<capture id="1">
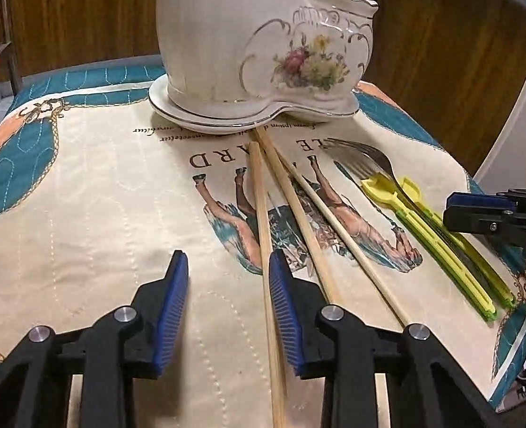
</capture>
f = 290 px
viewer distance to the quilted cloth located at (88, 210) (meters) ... 0.13
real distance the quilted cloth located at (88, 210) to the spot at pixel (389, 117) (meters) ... 0.30
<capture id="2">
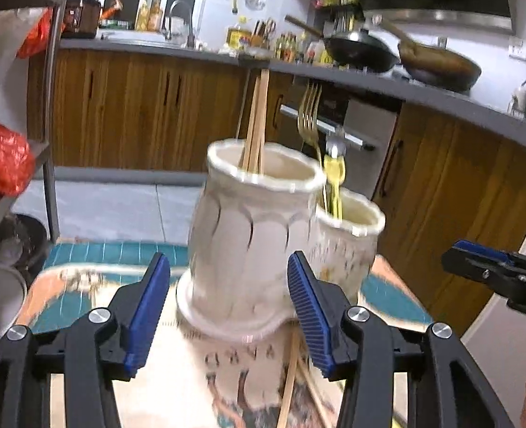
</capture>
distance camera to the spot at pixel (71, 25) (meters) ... 1.02
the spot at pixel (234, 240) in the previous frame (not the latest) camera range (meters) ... 0.15
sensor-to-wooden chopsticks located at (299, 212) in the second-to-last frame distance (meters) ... 0.16
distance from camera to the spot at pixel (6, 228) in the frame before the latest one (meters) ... 0.11
